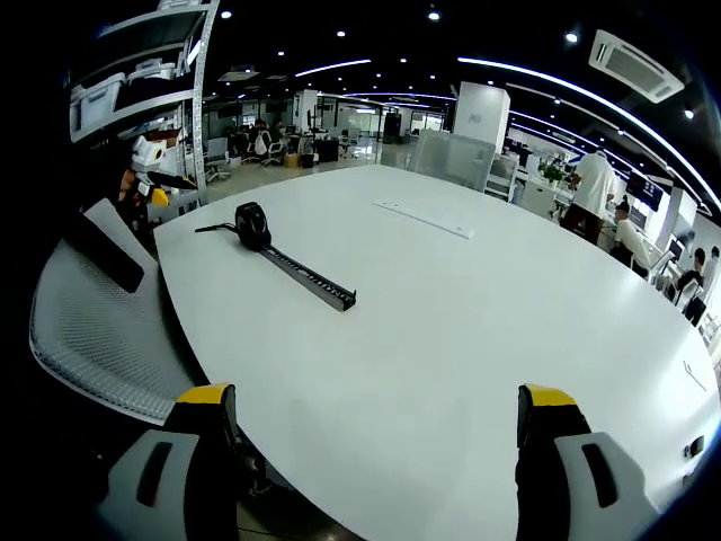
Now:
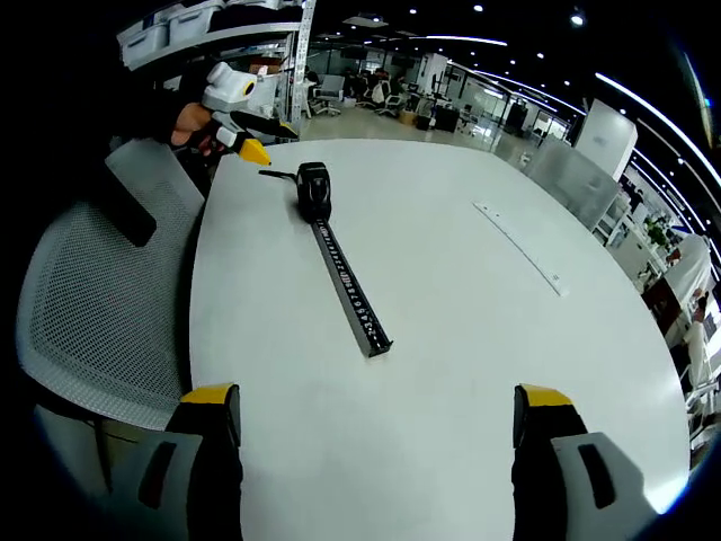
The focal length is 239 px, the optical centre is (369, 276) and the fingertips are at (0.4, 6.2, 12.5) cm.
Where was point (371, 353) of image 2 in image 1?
[344, 307]
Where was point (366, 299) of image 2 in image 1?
[324, 278]
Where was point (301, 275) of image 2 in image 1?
[267, 283]
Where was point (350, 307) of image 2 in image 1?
[315, 286]
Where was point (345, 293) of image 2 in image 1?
[307, 280]
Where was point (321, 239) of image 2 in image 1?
[272, 257]
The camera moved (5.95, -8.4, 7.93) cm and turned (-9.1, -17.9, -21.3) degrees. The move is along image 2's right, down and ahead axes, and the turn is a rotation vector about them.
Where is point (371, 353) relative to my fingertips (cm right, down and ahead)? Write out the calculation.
Match in image 1: (344, 307)
Lens distortion: small
Corrected for the turn = (344, 307) rotated by (9.1, 17.9, 21.3) degrees = (415, 272)
Disparity in y = 272 − 353 = -81 px
Pixels from centre = 272 − 276 = -4 px
Depth = (focal length × move down − pixels from centre × move ahead) / disparity = (239 × (-8.4) − (-4) × 7.93) / (-81) = (-2007.6 − (-31.72)) / (-81) = -1975.88 / (-81) = 24.4 cm
Right of the camera ≈ 0.2 cm
Down from the camera ≈ 8.1 cm
From the fingertips = (right, down, depth) − fingertips = (0.2, 8.1, 24.4) − (0.4, 6.2, 12.5) = (-0.2, 1.9, 11.9) cm
Would the fingertips close on that exact spot? no
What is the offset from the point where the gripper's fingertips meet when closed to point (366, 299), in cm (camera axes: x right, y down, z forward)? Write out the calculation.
Match in image 1: (324, 278)
Lens distortion: small
Corrected for the turn = (324, 278) rotated by (9.1, 17.9, 21.3) degrees = (407, 238)
Disparity in y = 238 − 299 = -61 px
Pixels from centre = 238 − 276 = -38 px
Depth = (focal length × move down − pixels from centre × move ahead) / disparity = (239 × (-8.4) − (-38) × 7.93) / (-61) = (-2007.6 − (-301.34)) / (-61) = -1706.26 / (-61) = 28.0 cm
Right of the camera = (x − centre x) × depth / focal length = (366 − 369) × 28.0 / 239 = -0.4 cm
Down from the camera = (y − centre y) × depth / focal length = (299 − 276) × 28.0 / 239 = 2.7 cm
From the fingertips = (right, down, depth) − fingertips = (-0.4, 2.7, 28.0) − (0.4, 6.2, 12.5) = (-0.8, -3.5, 15.5) cm
Would the fingertips close on that exact spot? no
